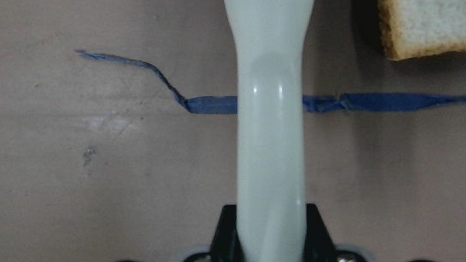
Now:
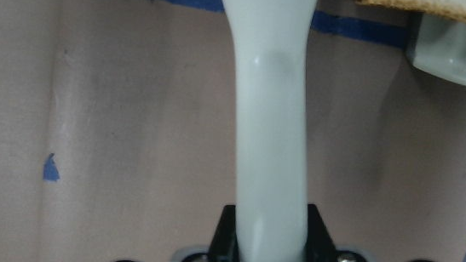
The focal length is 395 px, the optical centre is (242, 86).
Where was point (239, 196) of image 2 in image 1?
moved
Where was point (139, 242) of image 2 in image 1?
out of view
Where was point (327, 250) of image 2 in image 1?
on the gripper
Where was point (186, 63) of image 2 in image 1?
[390, 160]
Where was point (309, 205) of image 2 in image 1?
on the gripper
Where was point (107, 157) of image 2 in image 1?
hidden
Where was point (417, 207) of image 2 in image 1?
out of view
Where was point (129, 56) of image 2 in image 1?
[338, 163]
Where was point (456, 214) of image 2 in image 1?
out of view
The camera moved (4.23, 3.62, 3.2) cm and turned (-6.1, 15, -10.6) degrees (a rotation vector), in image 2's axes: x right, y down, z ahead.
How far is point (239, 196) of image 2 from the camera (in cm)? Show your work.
Same point in image 1: it moved, so can't triangulate
Depth ≈ 14.0 cm
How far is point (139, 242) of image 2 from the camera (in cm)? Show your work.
Same point in image 1: out of view, so can't triangulate
Depth ≈ 21.4 cm
